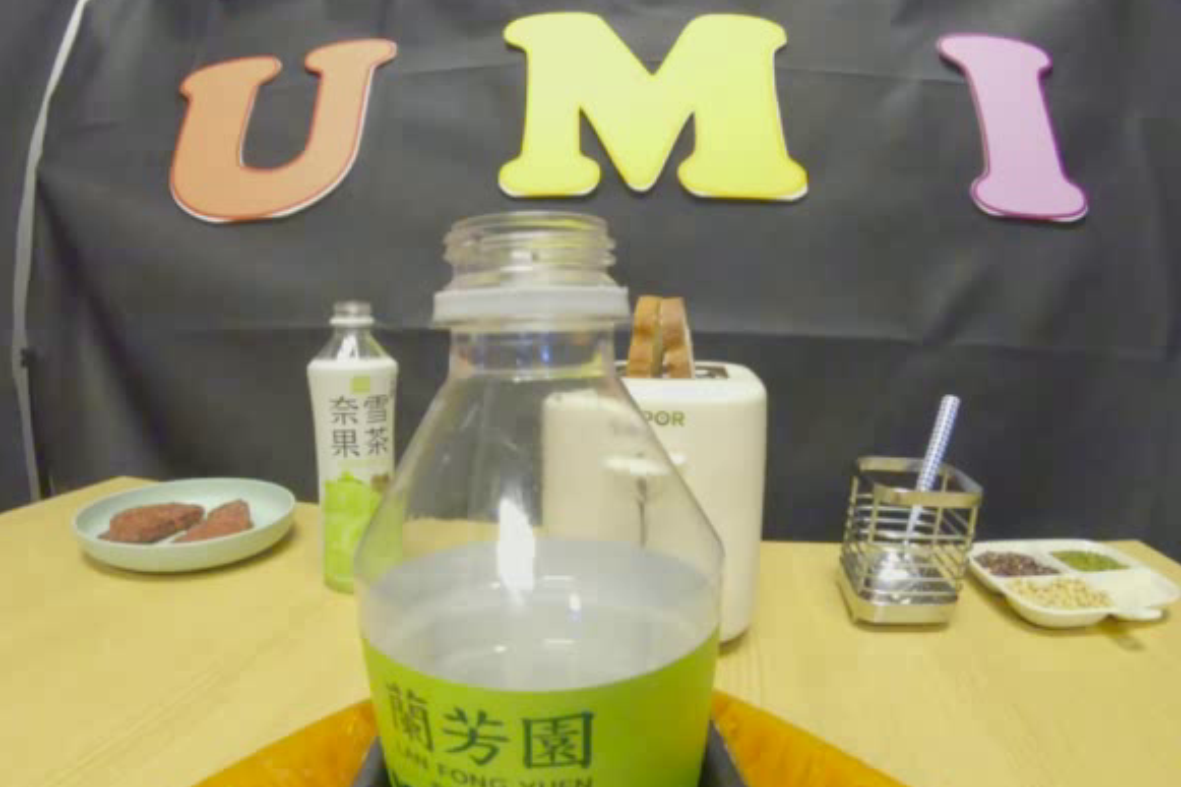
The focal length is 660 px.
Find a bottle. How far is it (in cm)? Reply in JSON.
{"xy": [537, 572], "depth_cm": 9.3}
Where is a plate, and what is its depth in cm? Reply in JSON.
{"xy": [167, 556], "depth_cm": 42.0}
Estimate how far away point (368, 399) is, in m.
0.409
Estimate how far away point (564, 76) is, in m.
0.611
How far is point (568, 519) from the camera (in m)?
0.096
